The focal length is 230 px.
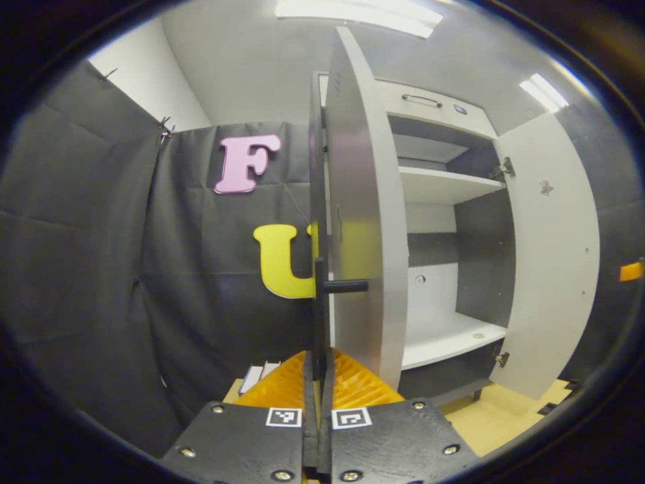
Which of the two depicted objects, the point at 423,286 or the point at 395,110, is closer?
the point at 395,110

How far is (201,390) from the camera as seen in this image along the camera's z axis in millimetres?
782

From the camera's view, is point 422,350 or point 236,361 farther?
point 236,361

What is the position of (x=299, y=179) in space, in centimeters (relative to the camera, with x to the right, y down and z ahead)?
(-10.0, -31.3, 93.8)

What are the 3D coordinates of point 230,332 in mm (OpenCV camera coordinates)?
(-408, 456, 842)

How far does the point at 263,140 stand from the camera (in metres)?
0.93

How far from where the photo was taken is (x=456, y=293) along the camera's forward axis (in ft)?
2.36

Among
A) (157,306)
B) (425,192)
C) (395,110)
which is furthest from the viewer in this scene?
(157,306)

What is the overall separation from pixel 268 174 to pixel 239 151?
0.697 ft

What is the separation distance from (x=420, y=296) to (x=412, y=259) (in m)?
0.15

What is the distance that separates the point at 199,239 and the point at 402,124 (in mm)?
909

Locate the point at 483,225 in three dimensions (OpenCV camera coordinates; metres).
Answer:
(0.527, -0.062, 0.582)

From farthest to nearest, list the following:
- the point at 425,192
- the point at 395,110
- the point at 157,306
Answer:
the point at 157,306 → the point at 425,192 → the point at 395,110

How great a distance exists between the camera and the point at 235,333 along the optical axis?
0.84 meters

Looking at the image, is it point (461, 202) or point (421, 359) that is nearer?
point (421, 359)

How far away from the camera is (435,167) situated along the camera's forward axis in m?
0.73

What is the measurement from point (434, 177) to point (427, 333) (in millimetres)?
517

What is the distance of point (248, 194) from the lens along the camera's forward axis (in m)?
0.91

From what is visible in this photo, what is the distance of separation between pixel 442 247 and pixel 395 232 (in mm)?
704

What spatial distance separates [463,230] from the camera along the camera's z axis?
0.69 m

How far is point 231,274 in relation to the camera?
2.845 feet

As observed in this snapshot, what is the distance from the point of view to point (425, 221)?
0.72m

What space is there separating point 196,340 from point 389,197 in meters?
1.08
